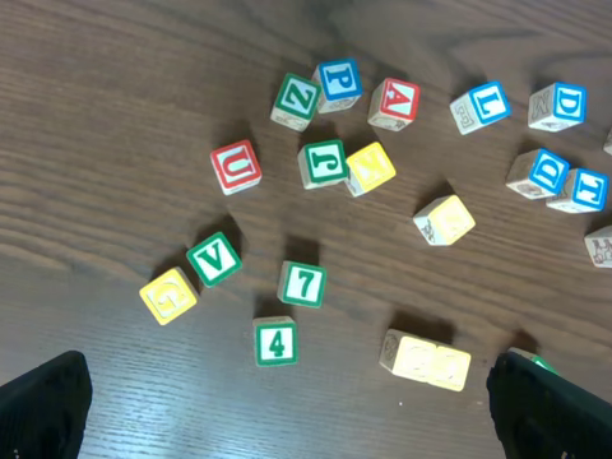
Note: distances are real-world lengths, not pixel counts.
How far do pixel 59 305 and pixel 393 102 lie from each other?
0.983 feet

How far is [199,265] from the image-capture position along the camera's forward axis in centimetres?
29.3

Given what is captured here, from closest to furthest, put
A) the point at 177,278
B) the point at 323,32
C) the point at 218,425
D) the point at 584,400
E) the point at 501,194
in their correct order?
1. the point at 584,400
2. the point at 177,278
3. the point at 218,425
4. the point at 323,32
5. the point at 501,194

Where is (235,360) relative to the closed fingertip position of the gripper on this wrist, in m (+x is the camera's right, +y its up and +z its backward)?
(-0.051, -0.069, -0.229)

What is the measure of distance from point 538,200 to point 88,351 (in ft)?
1.311

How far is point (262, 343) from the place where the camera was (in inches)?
11.79

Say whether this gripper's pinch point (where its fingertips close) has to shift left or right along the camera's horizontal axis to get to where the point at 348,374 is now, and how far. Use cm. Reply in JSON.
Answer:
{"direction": "right", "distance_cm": 4.0}

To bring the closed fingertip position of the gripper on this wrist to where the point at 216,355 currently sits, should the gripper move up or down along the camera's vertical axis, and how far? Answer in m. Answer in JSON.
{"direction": "down", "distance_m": 0.065}

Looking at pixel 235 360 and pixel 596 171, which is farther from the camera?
pixel 596 171

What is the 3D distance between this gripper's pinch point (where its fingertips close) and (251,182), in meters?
0.231

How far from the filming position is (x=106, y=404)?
305 mm

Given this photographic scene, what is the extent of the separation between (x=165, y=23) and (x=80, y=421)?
0.322 metres

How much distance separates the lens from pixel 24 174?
30.2cm

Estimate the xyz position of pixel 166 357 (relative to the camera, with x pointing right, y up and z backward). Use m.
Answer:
(-0.108, -0.099, -0.315)

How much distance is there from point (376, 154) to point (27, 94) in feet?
0.894

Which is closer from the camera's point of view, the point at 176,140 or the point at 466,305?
the point at 176,140

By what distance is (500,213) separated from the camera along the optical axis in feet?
1.226

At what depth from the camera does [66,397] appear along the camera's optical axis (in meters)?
0.086

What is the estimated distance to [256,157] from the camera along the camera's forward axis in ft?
1.101

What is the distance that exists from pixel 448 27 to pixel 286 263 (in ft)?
0.842

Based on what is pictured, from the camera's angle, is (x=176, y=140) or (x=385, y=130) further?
(x=385, y=130)

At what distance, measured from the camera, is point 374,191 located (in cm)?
35.3

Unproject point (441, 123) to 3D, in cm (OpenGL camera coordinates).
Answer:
(11.8, 9.3, -36.8)

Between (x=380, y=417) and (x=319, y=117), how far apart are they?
0.254 meters

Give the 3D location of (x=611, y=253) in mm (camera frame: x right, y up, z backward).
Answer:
(263, -20, -367)

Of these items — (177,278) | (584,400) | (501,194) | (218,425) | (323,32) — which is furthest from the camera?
(501,194)

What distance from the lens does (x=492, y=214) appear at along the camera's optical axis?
0.372 meters
